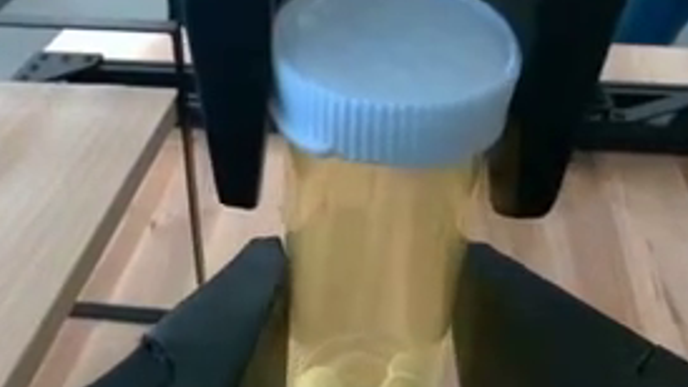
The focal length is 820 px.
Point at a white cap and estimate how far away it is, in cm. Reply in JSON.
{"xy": [395, 49], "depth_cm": 8.5}
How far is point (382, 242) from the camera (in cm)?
8.8
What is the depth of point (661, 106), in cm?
57.8
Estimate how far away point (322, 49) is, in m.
0.085
